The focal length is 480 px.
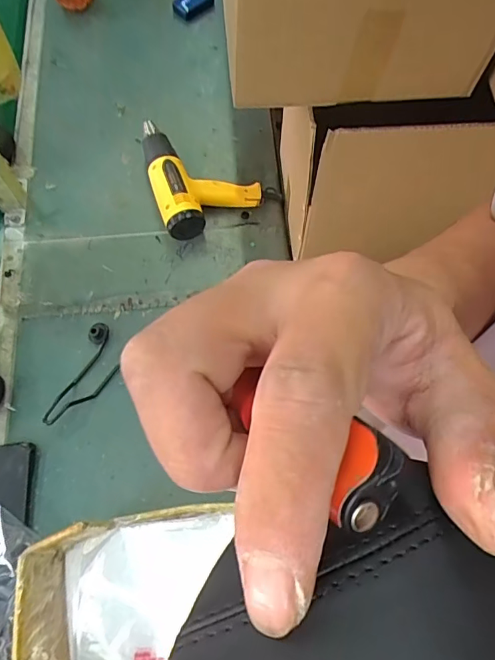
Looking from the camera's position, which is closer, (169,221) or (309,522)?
(309,522)

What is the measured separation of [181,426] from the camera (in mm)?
120

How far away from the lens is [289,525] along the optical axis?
0.10 meters

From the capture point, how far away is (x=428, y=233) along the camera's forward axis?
774mm

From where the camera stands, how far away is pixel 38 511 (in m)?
0.74

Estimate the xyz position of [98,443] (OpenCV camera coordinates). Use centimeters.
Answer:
(-23.8, 18.2, 77.0)

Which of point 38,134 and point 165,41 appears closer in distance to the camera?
point 38,134

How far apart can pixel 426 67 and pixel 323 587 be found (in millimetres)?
886

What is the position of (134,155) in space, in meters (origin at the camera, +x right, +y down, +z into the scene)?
(-0.237, -0.364, 1.004)

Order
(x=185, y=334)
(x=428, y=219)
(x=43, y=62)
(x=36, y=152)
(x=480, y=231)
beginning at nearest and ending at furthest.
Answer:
(x=185, y=334) → (x=480, y=231) → (x=428, y=219) → (x=36, y=152) → (x=43, y=62)

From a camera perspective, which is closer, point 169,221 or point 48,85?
point 169,221

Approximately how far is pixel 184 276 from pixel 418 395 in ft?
2.53

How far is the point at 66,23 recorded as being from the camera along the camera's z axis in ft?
3.99

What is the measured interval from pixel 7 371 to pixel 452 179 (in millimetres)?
768

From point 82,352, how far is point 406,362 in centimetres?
75.1

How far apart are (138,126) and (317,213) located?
515 mm

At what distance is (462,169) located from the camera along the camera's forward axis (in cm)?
65.6

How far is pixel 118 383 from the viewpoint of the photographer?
80.1 centimetres

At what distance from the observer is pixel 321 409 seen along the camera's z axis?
106 millimetres

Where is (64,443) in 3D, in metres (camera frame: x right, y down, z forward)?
(-0.294, 0.182, 0.772)

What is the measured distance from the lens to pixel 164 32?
3.946 ft

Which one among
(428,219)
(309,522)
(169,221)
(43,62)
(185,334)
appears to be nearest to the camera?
(309,522)

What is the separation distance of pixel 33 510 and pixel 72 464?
0.09 m
